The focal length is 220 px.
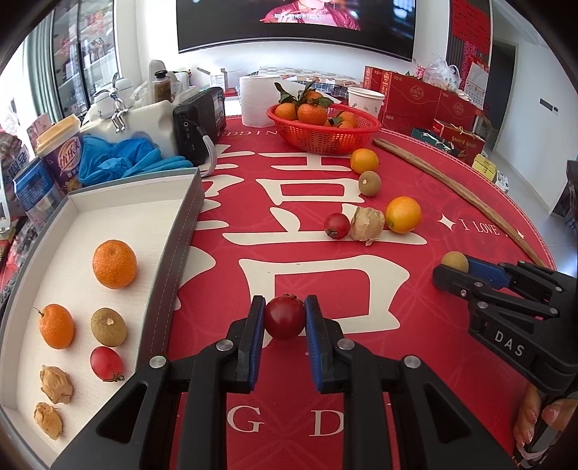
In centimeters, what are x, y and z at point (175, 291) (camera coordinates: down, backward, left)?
(3.1, -13.9, 7.5)

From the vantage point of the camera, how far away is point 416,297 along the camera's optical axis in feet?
0.475

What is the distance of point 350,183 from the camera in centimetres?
24.1

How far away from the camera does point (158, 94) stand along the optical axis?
19.2 centimetres

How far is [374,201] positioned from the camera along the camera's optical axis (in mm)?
220

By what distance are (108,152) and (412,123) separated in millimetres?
1549

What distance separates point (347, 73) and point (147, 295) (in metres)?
1.941

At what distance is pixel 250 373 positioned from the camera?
7.0 cm

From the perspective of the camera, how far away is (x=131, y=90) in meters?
0.188

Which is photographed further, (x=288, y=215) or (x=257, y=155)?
(x=257, y=155)

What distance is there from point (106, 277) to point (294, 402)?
0.148 m

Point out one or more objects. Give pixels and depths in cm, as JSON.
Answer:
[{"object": "red tablecloth", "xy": [430, 196], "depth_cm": 23.6}, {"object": "shallow grey tray", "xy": [173, 260], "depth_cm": 13.8}, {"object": "red cherry tomato", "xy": [284, 316], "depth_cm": 10.7}]

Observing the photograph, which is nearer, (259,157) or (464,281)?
(464,281)

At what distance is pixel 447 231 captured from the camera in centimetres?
19.3

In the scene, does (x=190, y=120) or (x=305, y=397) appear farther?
(x=190, y=120)

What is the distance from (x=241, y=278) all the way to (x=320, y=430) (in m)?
0.114

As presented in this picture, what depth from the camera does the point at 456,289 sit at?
124 mm

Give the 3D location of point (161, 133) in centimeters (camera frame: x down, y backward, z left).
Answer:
(-14.3, -22.2, 15.3)
